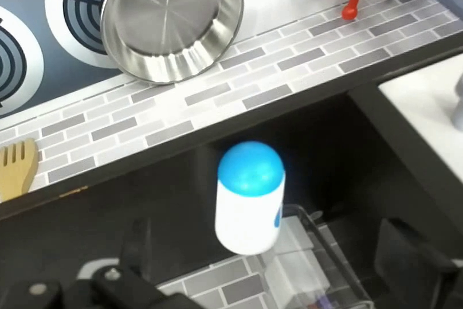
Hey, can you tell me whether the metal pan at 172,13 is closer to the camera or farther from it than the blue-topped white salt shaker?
farther
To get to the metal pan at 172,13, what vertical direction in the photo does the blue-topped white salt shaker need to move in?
up
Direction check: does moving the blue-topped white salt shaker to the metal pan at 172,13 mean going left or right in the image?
left
